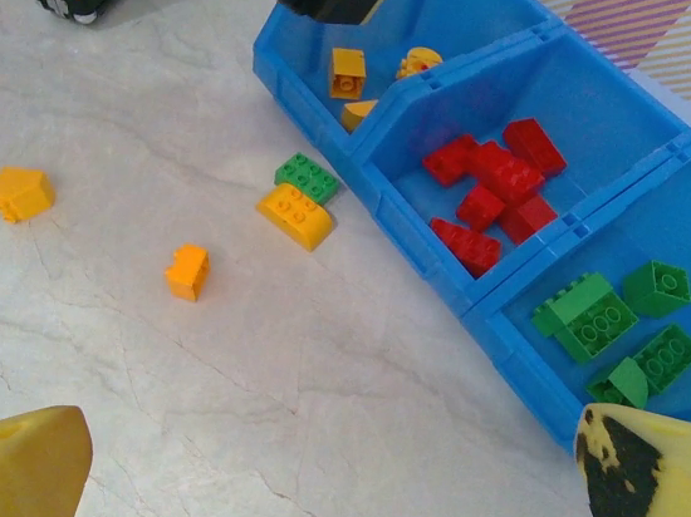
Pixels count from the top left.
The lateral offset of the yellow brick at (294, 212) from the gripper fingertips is 29 mm to the left.
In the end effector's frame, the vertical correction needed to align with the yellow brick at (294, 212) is 84 mm down.
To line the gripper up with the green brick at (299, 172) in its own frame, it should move 26 mm to the left and 61 mm down.
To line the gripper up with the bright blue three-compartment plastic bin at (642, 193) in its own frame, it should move 227 mm to the right and 50 mm down.
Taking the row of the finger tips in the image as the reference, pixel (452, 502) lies below it.
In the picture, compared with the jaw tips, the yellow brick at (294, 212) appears higher.
